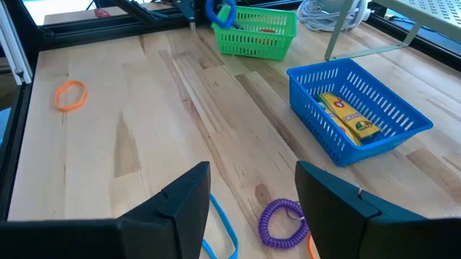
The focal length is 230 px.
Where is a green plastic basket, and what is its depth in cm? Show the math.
Location: (250, 42)
Opposite edges: (213, 28), (294, 36)
Span in the image = √((294 − 213)² + (36 − 28)²) = 81 px
Physical span ≈ 14.6 cm
Depth = focal length × physical span ÷ span in the image = 230 × 14.6 ÷ 81 = 41.5 cm
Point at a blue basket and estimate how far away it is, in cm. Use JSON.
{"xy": [338, 76], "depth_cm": 36.4}
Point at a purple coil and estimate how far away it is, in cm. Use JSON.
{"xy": [277, 243], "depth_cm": 21.9}
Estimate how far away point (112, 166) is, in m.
0.279
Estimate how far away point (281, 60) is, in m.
0.449
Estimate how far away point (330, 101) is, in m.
0.345
